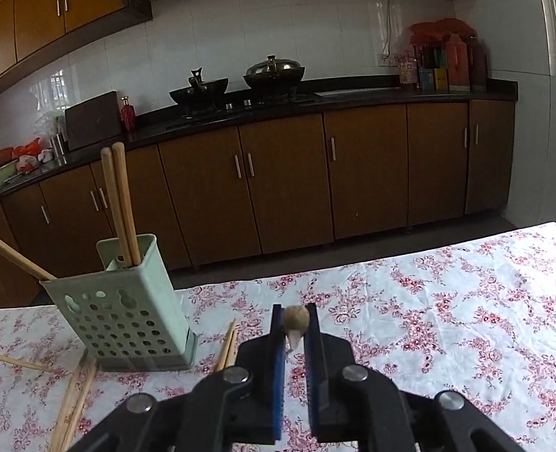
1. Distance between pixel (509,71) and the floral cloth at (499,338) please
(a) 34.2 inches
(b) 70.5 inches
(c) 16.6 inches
(b) 70.5 inches
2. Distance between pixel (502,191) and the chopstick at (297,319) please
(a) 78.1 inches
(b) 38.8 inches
(a) 78.1 inches
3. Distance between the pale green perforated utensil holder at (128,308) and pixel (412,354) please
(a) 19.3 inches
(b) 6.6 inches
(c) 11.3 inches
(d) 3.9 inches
(c) 11.3 inches
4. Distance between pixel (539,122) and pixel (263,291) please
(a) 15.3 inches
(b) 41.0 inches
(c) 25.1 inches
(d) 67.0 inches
(d) 67.0 inches
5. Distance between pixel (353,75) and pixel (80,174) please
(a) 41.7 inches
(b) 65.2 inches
(b) 65.2 inches
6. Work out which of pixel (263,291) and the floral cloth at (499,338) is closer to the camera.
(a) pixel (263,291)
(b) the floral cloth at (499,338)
(b) the floral cloth at (499,338)
